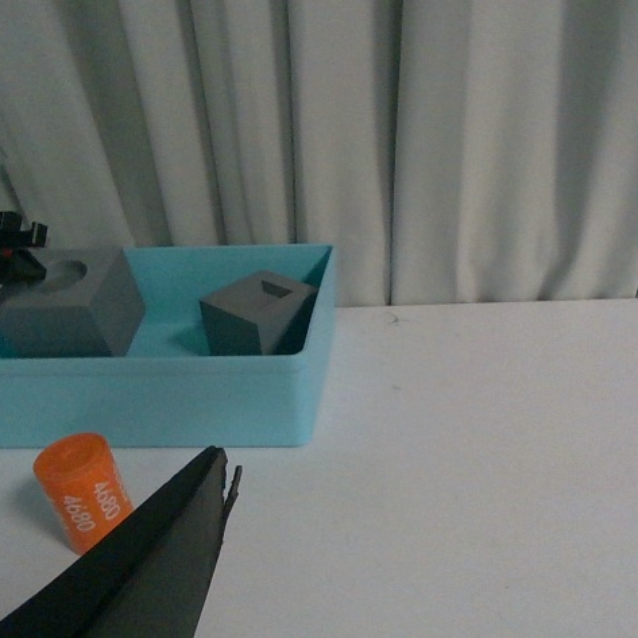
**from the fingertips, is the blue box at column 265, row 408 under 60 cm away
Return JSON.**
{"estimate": true}

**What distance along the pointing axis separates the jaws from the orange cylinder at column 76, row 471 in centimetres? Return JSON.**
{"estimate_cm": 18.3}

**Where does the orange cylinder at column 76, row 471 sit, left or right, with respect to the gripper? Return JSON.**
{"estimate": "left"}

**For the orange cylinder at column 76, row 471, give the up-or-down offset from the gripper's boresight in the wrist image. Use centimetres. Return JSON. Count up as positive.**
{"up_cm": -18.9}

